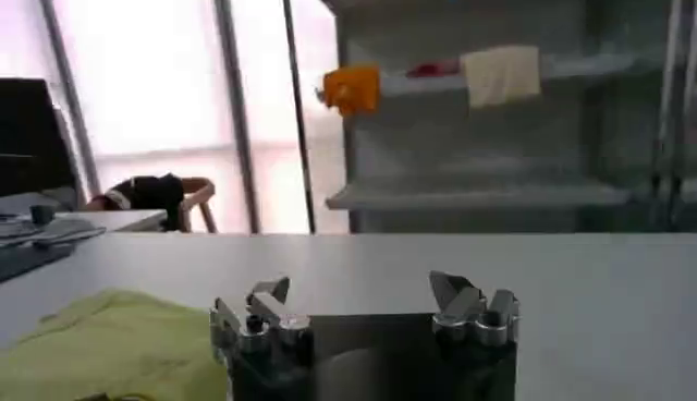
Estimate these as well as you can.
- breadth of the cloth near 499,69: 18.8 centimeters
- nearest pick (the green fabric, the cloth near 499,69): the green fabric
